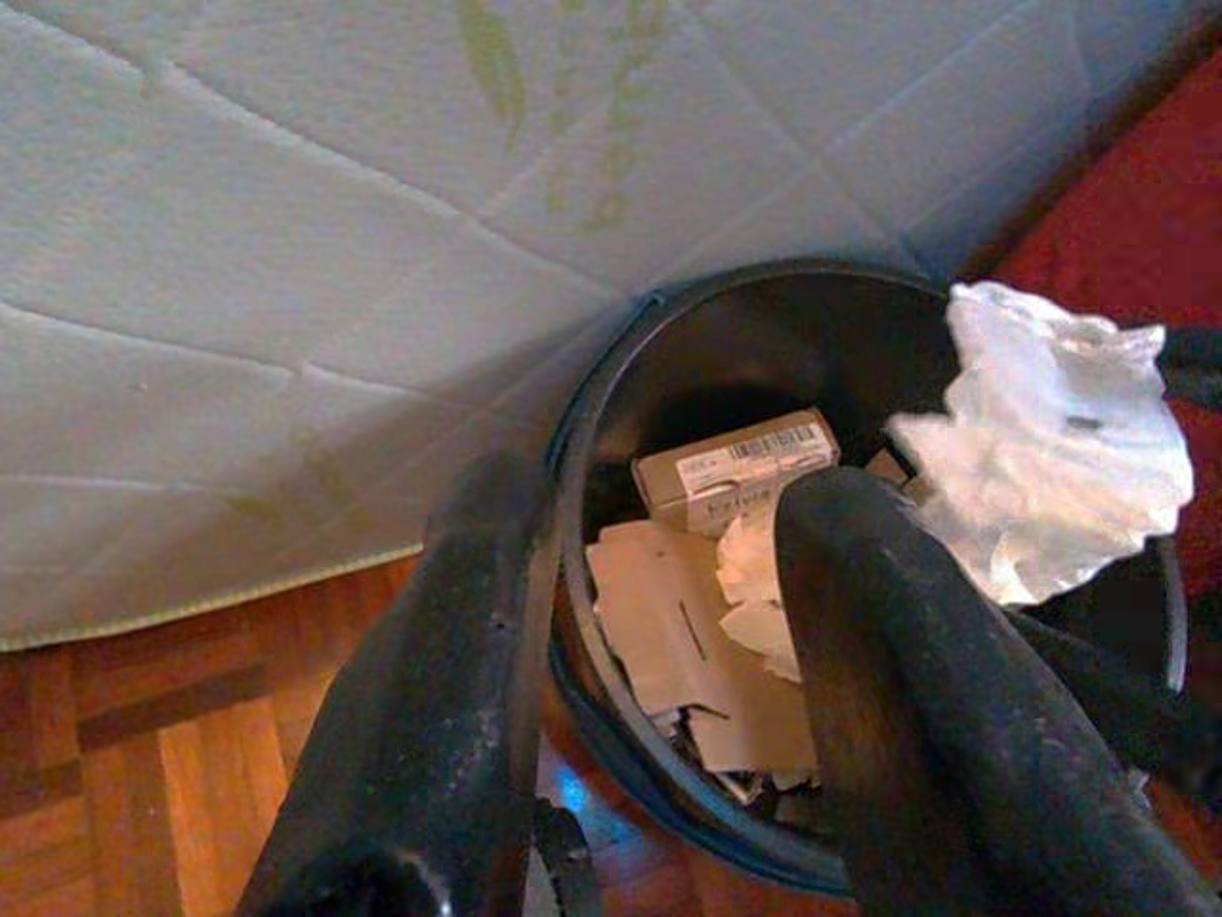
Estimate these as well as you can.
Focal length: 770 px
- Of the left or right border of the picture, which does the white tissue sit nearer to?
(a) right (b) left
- a
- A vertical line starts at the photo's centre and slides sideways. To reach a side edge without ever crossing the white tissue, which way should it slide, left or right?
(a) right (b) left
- b
